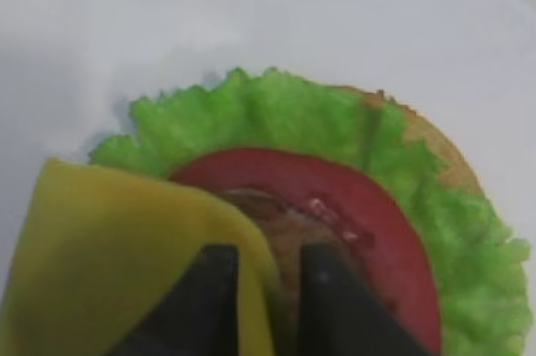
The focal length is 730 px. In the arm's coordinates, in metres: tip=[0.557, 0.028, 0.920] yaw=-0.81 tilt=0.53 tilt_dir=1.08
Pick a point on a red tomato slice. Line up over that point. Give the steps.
Red tomato slice: pixel (378, 223)
Spot straight below the gripper: (317, 275)
Error right in the image ≈ 0.017 m
Error up in the image ≈ 0.014 m
Image right, in the arm's axes = (cos(yaw), sin(yaw)) = (cos(-0.81), sin(-0.81)) = (0.689, -0.724)
Image up, in the arm's axes = (-sin(yaw), cos(yaw)) = (0.724, 0.689)
Move = error right × image right + error up × image up = 0.017 × (0.689, -0.724) + 0.014 × (0.724, 0.689) = (0.022, -0.003) m
Target = tip + move = (0.557, 0.028) + (0.022, -0.003) = (0.579, 0.025) m
Length of the move = √(0.022² + (-0.003)²) = 0.022 m
Lined up before moving (within 0.02 m)? 0.022 ≥ 0.02, so no
